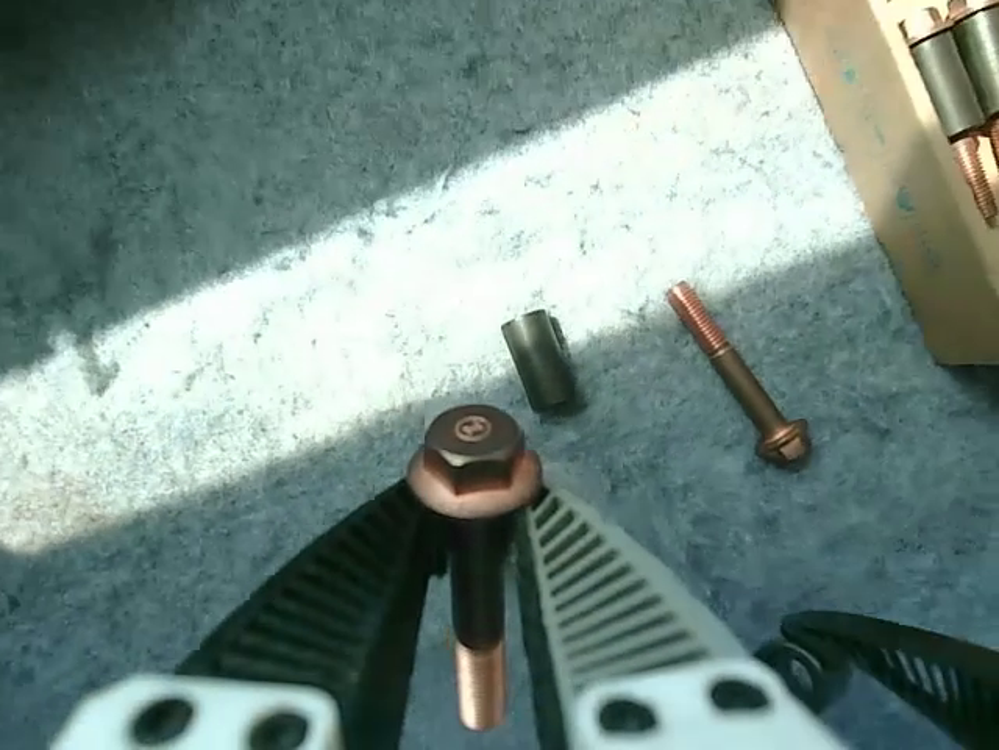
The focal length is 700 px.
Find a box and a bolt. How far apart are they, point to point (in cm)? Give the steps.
Box: at (942, 249), depth ≈ 23.0 cm
Bolt: at (785, 446), depth ≈ 25.1 cm
Gap in the image plane ≈ 7.9 cm
Depth gap = 25.1 - 23.0 = 2.1 cm
Distance = sqrt(gap in the image plane^2 + depth gap^2) = sqrt(7.9^2 + 2.1^2) = 8.2 cm
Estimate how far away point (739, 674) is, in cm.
7.5
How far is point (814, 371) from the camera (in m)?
0.255
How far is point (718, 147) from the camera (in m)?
0.256
